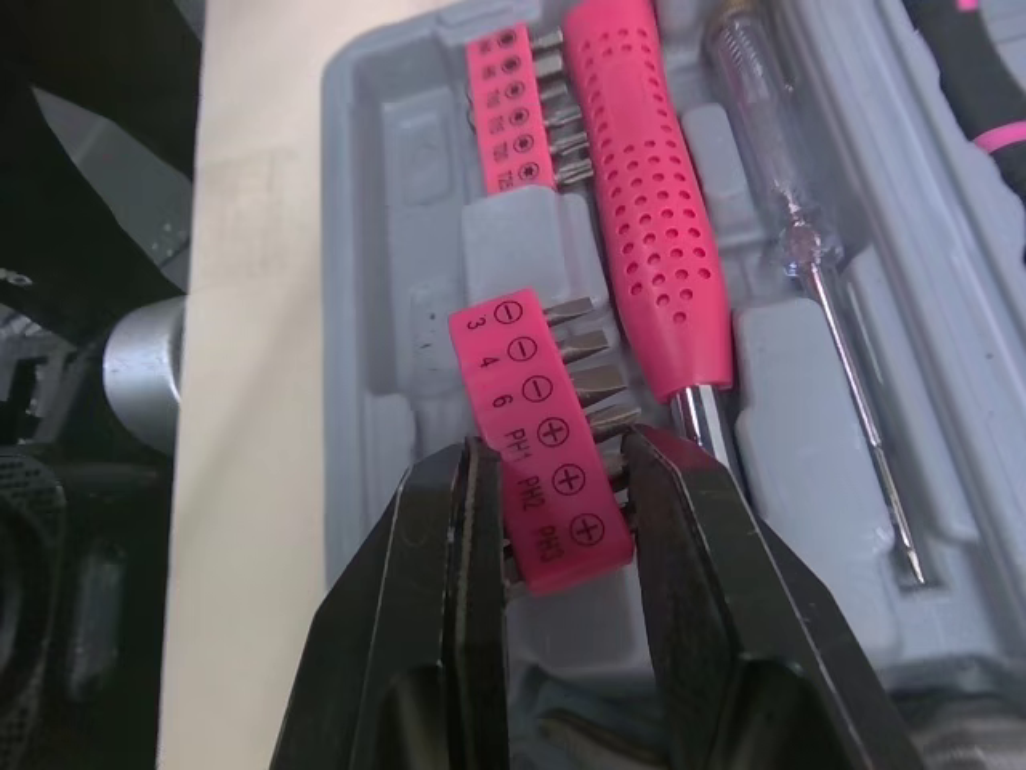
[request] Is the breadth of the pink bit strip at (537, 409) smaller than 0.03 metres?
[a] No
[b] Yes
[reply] b
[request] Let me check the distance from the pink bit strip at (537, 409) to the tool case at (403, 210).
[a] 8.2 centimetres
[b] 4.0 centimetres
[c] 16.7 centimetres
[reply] a
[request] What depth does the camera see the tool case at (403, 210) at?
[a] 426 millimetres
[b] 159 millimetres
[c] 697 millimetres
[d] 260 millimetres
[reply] b
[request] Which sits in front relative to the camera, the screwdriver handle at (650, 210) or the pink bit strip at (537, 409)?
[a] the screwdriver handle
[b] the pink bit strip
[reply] b
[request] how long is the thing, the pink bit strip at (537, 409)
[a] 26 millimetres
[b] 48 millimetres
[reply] b
